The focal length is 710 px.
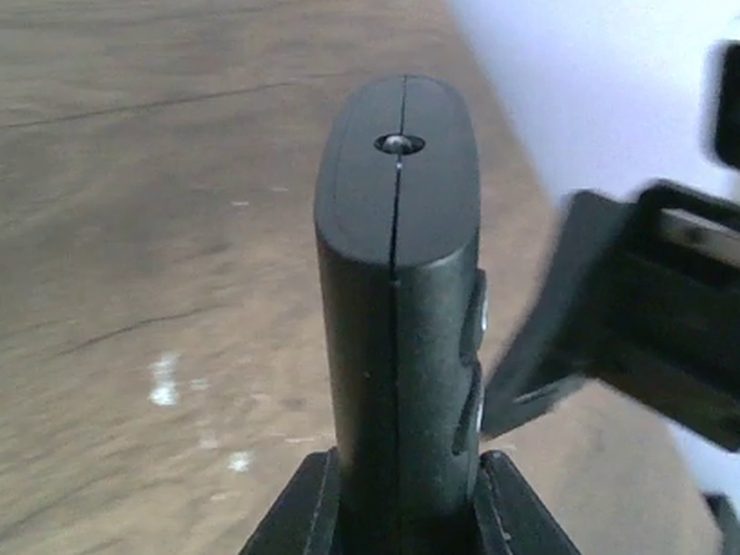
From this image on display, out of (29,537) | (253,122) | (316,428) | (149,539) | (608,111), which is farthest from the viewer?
(608,111)

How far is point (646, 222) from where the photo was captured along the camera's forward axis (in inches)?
8.61

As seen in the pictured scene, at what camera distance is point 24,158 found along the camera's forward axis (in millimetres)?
274

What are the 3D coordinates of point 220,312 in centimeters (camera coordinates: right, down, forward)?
(-6.6, 1.5, 32.0)

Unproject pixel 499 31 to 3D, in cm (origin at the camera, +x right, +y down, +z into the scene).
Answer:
(13.4, -25.4, 71.5)

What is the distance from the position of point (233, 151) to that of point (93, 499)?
0.605ft

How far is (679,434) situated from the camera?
0.76 m

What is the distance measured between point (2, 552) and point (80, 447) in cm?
4.0

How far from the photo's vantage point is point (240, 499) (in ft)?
0.96

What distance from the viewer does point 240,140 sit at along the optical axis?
14.72 inches

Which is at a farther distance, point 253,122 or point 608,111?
point 608,111

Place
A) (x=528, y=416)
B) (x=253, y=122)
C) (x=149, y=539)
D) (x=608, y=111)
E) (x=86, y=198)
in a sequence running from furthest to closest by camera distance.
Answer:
(x=608, y=111), (x=253, y=122), (x=86, y=198), (x=149, y=539), (x=528, y=416)

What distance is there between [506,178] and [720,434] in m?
0.44

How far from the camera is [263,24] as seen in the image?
1.411 feet

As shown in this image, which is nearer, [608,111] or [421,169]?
[421,169]

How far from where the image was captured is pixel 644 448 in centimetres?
64.1

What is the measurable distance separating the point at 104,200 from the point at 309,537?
0.25 m

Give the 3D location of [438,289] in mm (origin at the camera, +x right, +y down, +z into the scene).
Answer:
(5, 1, 56)

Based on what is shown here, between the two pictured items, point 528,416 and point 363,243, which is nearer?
point 363,243

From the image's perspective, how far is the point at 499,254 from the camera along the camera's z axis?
0.56 m

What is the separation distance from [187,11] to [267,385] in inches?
8.11

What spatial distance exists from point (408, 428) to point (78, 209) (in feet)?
0.83

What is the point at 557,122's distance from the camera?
2.345 ft
